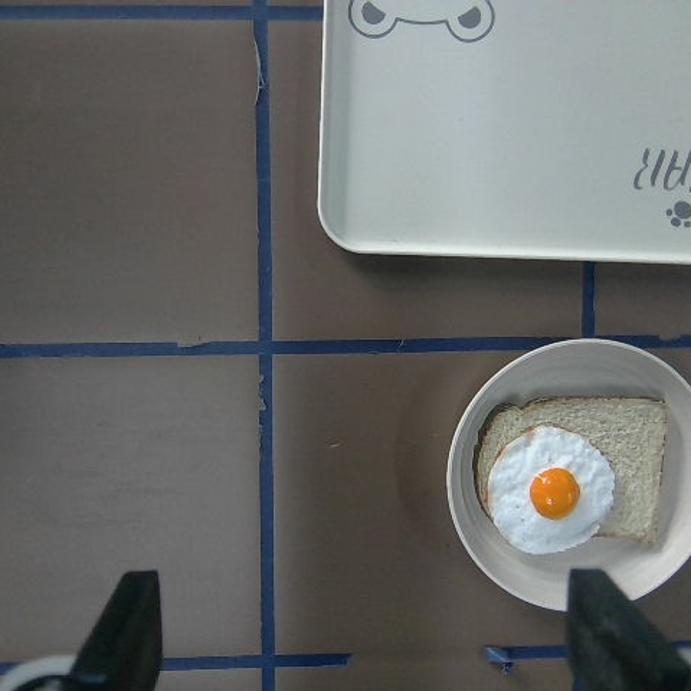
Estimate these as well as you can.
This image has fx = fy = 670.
How far forward along the approach axis does the bread near (x=626, y=428) sit relative to the gripper's fingertips? Tell me briefly. -> Around 326 mm forward.
Should the end effector go left or right so it's aligned with the bread near (x=626, y=428)? Tell me briefly. -> For the bread near (x=626, y=428), it's right.
